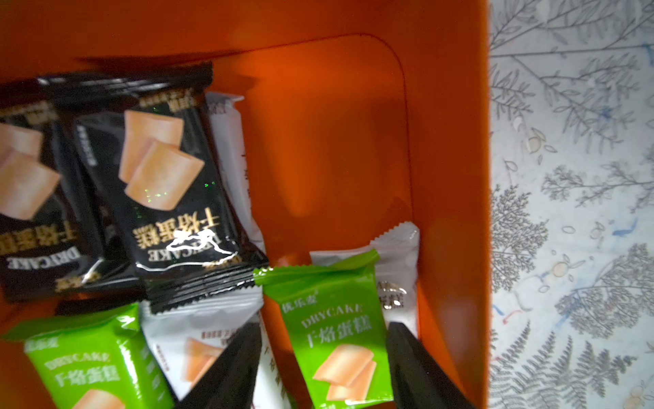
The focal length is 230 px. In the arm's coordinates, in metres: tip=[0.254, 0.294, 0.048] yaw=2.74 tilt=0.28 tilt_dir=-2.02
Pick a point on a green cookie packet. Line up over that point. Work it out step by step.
Green cookie packet: pixel (336, 354)
Where the gripper would land: (325, 327)
Error right in the image ≈ 0.005 m
Error up in the image ≈ -0.013 m
Image right, in the arm's axes = (cos(yaw), sin(yaw)) = (cos(2.74), sin(2.74)) = (-0.920, 0.391)
Image up, in the arm's axes = (-sin(yaw), cos(yaw)) = (-0.391, -0.920)
Move = error right × image right + error up × image up = 0.005 × (-0.920, 0.391) + (-0.013) × (-0.391, -0.920) = (0.000, 0.014) m
Target = tip + move = (0.254, 0.294) + (0.000, 0.014) = (0.254, 0.308) m
Length of the move = √(0.000² + 0.014²) = 0.014 m
Lined up before moving (within 0.02 m)? 0.014 < 0.02, so yes
